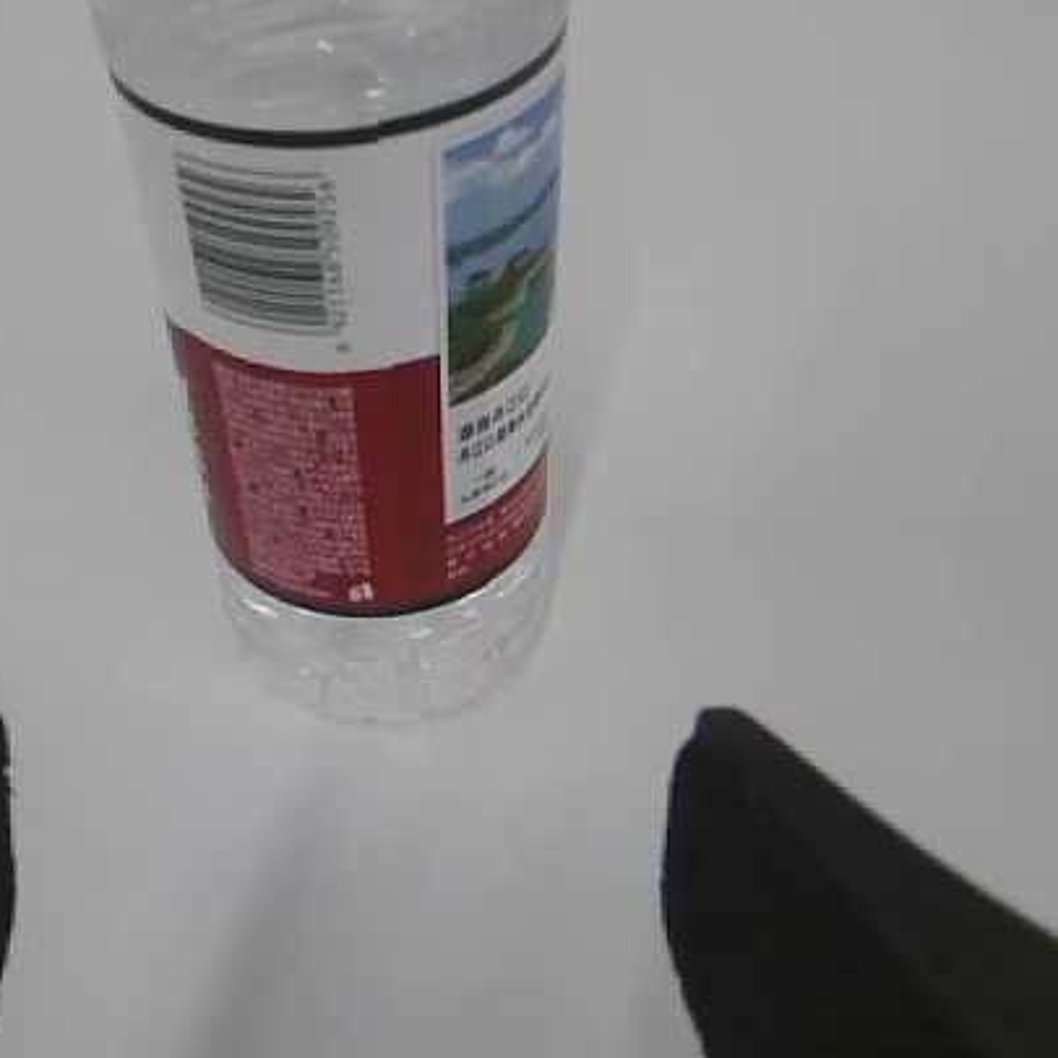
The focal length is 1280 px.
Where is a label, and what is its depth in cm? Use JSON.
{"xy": [355, 277], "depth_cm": 17.4}
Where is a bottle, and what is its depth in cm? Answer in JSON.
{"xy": [340, 79], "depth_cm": 15.8}
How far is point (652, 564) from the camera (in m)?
0.274
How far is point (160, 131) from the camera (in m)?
0.169
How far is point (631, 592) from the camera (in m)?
0.269
